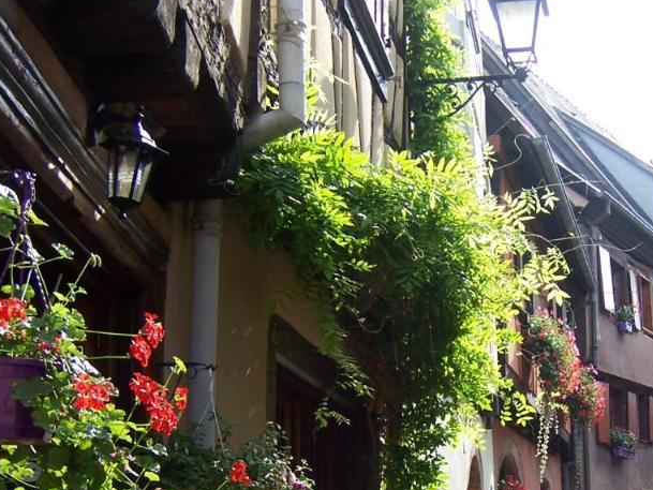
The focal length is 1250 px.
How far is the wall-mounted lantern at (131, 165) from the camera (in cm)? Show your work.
Opposite edges: (103, 104), (138, 206)
True size: about 33.2 cm
Size in the image = sqrt((138 - 103)^2 + (206 - 104)^2) = 108 px
Distance = focal length * true size / size in the image = 1250 * 33.2 / 108 = 384.3 cm
